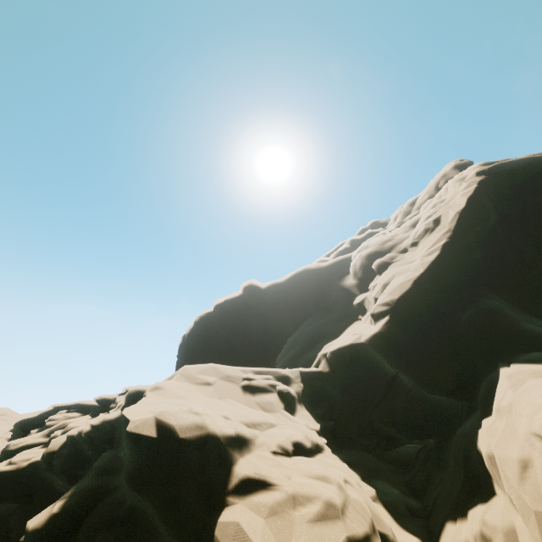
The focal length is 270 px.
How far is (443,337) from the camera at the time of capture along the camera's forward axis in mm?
11672

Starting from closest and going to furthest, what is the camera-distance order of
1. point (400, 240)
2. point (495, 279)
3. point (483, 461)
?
point (483, 461) < point (495, 279) < point (400, 240)

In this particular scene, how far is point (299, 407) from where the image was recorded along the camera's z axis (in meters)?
12.5

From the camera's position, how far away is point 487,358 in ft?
32.1

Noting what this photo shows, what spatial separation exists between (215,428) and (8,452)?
14.5 m

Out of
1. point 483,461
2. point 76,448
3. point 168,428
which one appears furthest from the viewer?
point 76,448

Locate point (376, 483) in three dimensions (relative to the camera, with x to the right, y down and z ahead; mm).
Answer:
(3681, 7436, 9461)

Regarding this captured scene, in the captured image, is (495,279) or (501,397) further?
(495,279)

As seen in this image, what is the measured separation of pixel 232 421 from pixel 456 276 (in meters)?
13.5

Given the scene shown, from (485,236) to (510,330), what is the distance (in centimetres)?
784

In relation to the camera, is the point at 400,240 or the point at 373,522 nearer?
the point at 373,522

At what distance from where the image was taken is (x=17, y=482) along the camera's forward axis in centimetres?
1145

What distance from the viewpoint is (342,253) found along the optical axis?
113 ft

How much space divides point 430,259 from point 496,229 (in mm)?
5015

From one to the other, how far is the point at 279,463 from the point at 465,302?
37.1 feet

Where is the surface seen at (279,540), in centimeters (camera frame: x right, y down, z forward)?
(16, 490, 493)

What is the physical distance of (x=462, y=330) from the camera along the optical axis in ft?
37.2

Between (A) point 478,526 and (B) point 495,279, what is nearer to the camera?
(A) point 478,526

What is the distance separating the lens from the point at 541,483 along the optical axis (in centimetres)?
521

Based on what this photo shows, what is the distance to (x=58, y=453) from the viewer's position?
10336 millimetres

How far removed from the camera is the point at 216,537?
4.79m

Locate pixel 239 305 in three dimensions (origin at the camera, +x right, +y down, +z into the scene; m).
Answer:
(-3.93, 4.25, 33.56)

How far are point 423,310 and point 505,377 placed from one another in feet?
17.7
